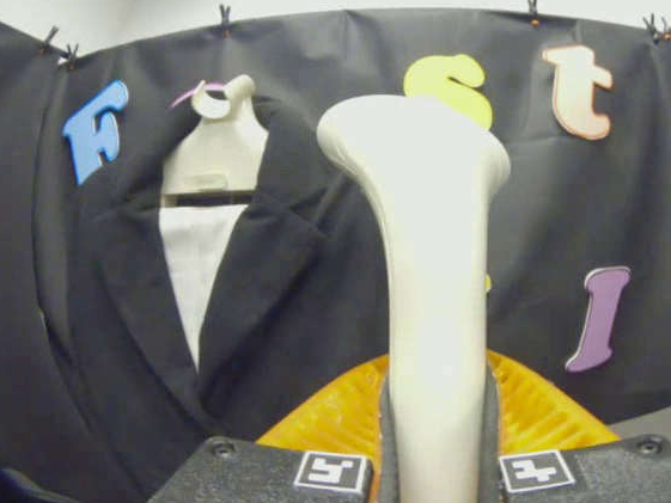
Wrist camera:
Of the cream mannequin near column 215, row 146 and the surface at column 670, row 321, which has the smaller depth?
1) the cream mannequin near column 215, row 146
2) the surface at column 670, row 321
1
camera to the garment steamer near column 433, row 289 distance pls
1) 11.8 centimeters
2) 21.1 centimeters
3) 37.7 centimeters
1
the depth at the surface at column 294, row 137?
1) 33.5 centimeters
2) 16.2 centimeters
1
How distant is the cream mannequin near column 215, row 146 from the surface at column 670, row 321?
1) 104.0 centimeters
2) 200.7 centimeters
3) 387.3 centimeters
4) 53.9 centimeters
1
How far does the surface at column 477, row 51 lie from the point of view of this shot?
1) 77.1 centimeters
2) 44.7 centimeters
1
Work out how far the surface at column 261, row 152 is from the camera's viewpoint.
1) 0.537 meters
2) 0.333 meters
2
